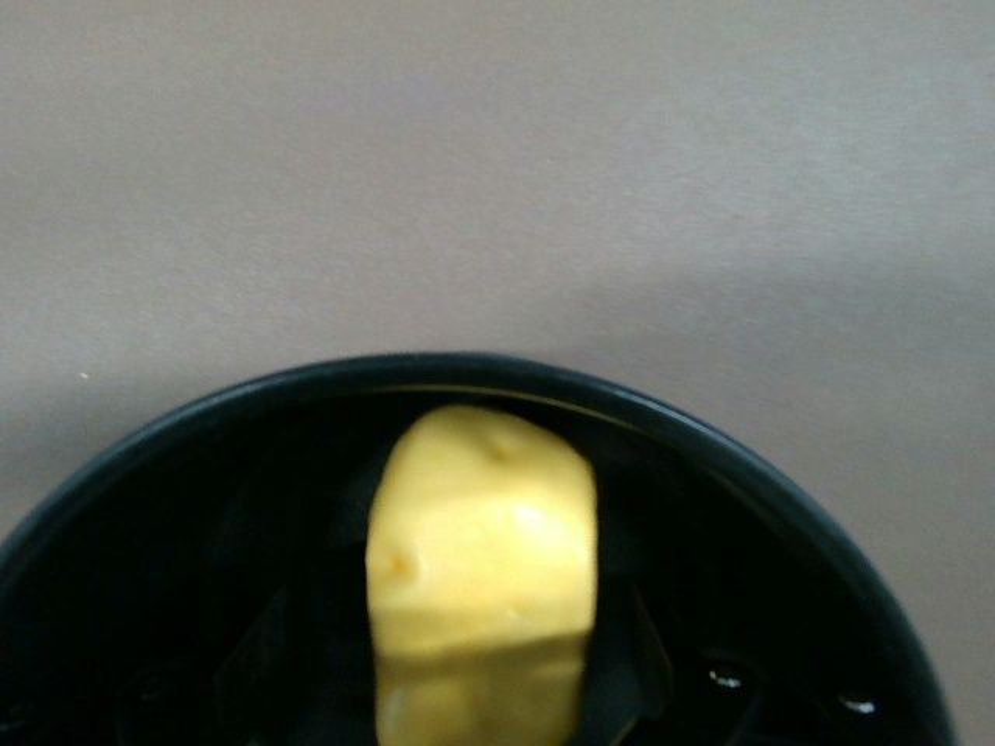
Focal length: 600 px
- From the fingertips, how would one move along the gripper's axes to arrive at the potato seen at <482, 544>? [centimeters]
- 0.7 centimetres to the right; 3.0 centimetres up; 3.8 centimetres back.
